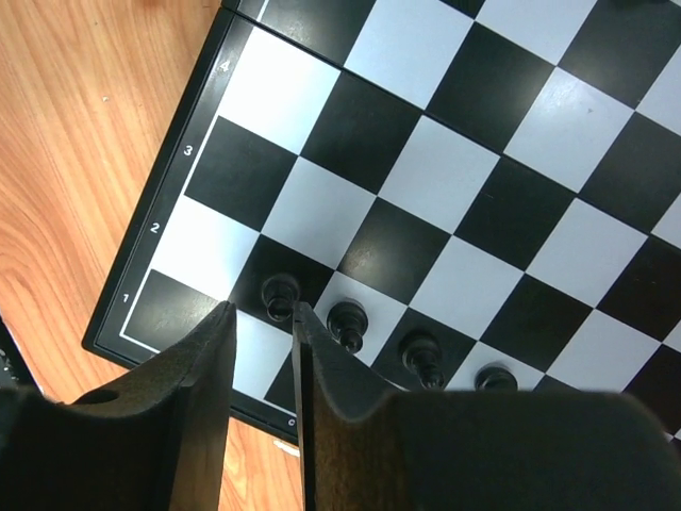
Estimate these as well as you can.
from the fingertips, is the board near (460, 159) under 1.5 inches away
Nope.
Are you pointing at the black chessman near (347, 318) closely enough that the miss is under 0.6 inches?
Nope.
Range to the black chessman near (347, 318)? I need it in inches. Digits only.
6.7
